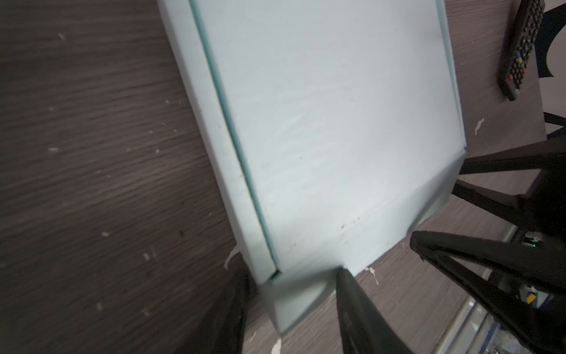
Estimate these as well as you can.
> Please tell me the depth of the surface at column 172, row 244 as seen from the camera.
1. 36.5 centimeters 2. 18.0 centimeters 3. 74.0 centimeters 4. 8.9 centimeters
4
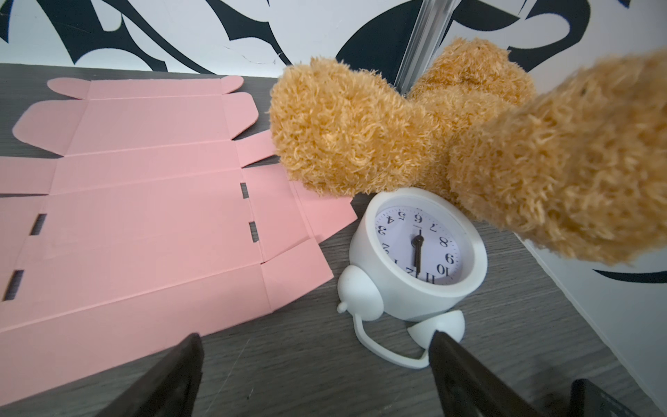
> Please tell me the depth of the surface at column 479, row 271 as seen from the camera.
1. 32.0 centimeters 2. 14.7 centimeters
2
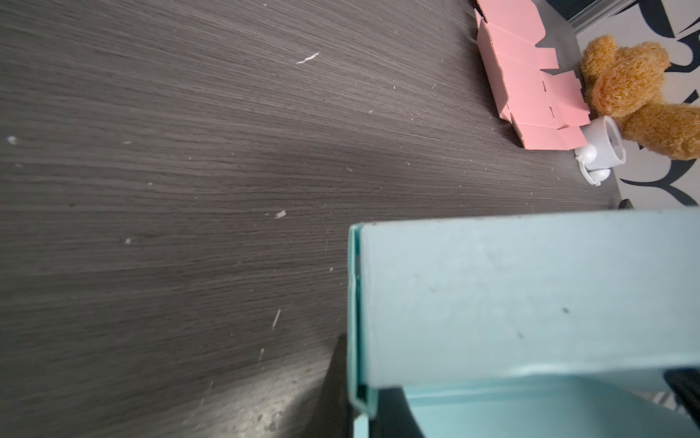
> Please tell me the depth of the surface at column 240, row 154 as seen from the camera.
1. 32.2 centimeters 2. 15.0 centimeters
2
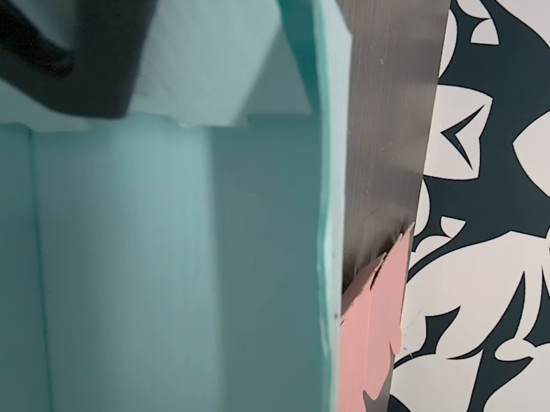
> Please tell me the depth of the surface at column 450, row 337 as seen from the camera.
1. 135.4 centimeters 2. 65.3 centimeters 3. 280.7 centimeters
2
